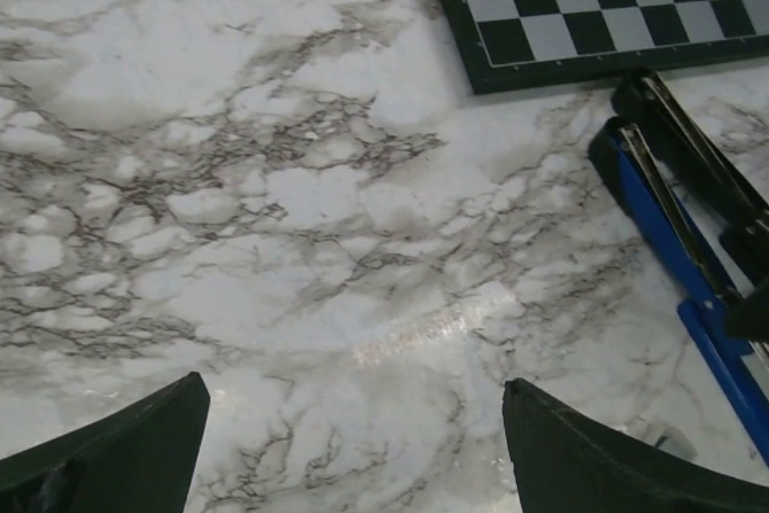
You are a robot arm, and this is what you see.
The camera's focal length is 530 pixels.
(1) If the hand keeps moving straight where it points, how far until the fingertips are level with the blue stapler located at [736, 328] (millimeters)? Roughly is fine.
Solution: 123 millimeters
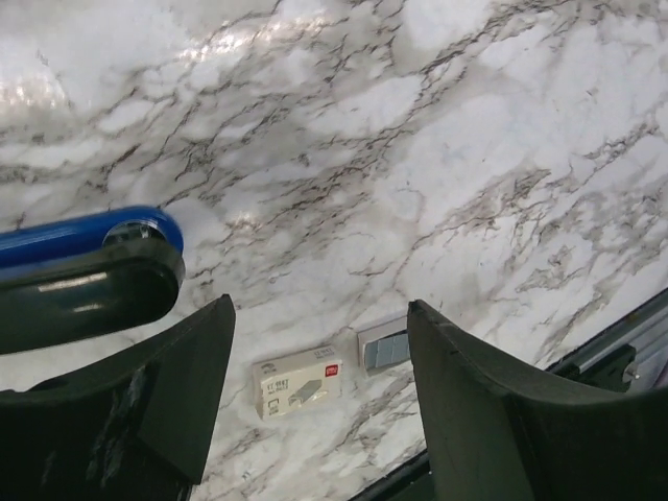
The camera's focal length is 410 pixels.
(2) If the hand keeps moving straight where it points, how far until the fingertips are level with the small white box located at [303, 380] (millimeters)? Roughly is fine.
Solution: 20 millimeters
